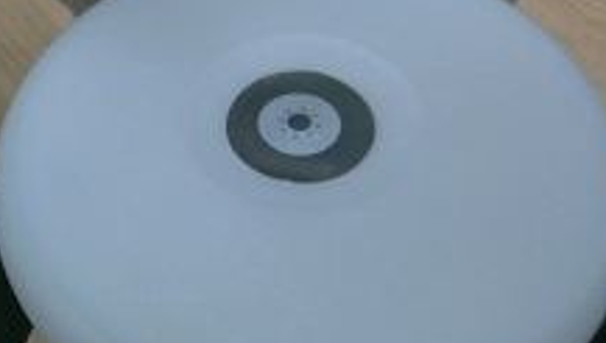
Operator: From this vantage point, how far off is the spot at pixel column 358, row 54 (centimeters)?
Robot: 7.7 cm
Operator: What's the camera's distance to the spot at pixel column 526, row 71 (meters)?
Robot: 0.078 m
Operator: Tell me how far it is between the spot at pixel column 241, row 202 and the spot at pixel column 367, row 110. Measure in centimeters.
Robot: 1.9 cm
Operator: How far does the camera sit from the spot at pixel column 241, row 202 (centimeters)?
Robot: 6.5 cm
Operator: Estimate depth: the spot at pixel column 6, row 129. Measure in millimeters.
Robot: 70 mm
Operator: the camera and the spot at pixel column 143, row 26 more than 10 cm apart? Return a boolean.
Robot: False
